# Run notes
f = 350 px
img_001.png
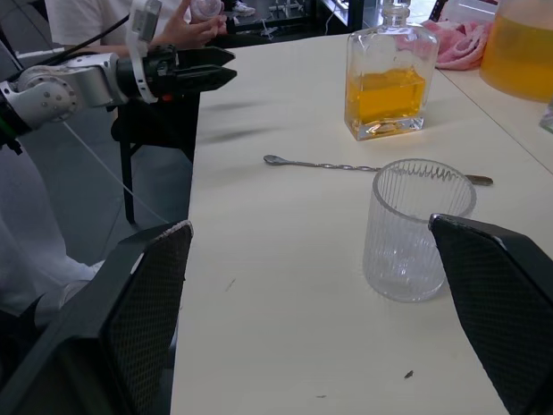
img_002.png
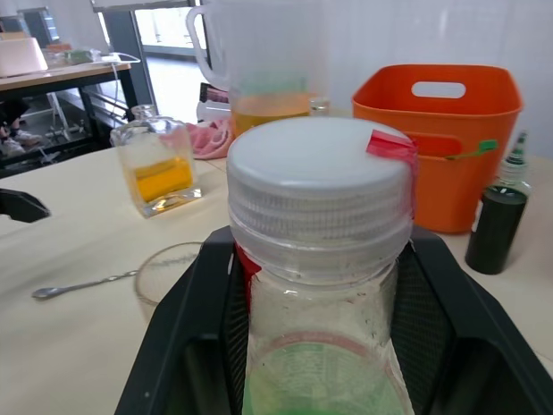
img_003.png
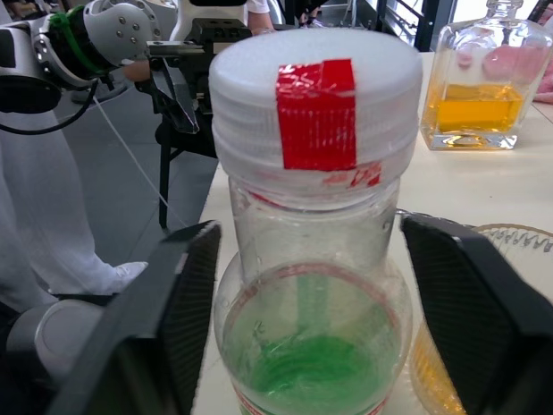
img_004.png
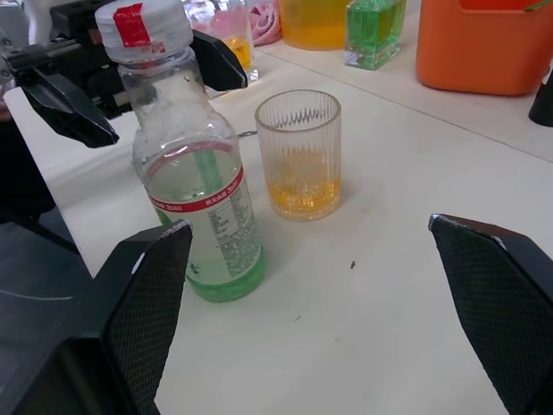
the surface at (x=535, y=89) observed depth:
17 in
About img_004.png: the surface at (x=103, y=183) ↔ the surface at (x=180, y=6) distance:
11 in
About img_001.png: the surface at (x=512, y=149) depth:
16 in
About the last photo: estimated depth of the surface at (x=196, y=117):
7 in
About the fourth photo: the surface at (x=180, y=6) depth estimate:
6 in
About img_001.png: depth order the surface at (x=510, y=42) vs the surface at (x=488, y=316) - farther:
the surface at (x=510, y=42)
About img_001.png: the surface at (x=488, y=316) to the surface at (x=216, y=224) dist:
12 in
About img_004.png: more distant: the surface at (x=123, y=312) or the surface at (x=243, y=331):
the surface at (x=243, y=331)
